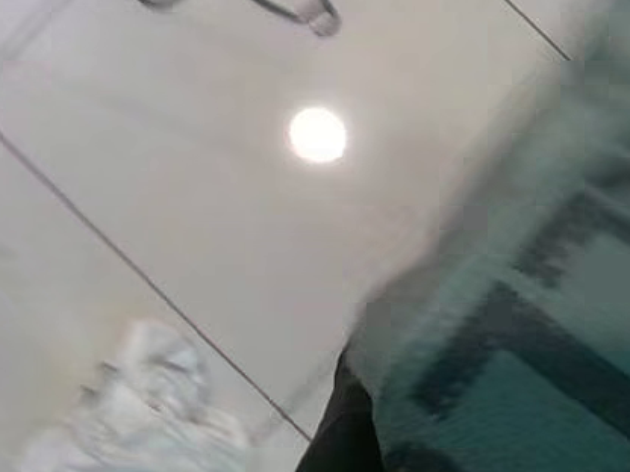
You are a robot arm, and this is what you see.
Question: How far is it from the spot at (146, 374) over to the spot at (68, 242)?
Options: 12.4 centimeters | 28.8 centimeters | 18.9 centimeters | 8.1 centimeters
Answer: 18.9 centimeters

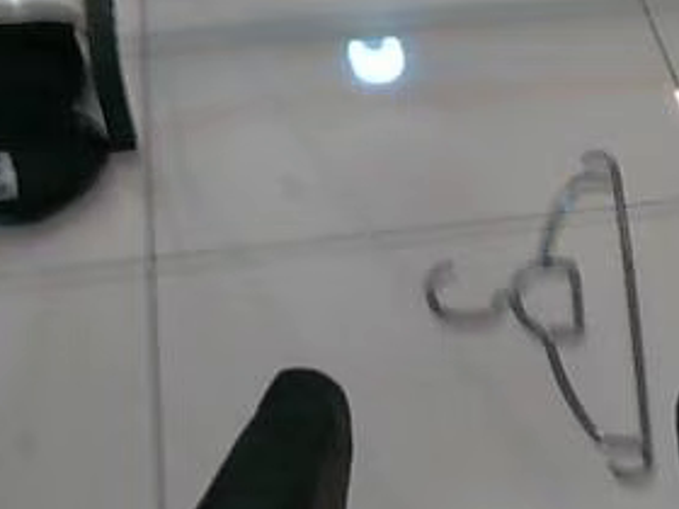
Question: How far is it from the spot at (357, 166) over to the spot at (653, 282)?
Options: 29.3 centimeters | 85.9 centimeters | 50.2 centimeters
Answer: 29.3 centimeters

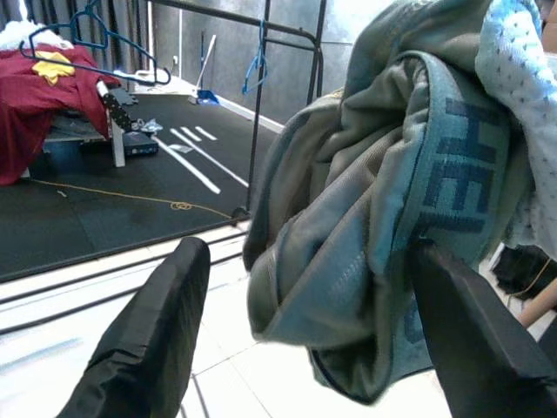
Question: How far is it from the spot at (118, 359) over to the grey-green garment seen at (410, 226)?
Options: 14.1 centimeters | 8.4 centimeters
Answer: 8.4 centimeters

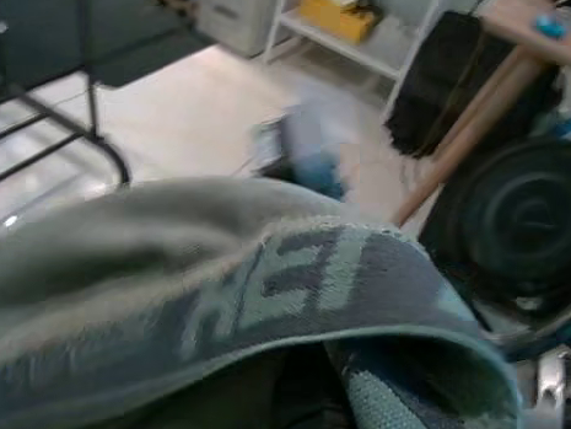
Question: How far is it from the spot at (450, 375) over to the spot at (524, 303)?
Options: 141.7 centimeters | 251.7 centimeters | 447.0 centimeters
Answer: 141.7 centimeters

